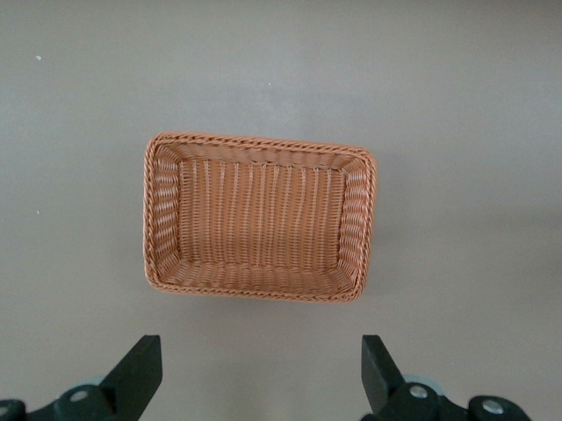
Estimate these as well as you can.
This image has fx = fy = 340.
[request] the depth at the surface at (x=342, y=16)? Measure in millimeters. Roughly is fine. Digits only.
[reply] 530
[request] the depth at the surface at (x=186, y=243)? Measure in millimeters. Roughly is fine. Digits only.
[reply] 573
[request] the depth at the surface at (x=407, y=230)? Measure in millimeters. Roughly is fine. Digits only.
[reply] 583
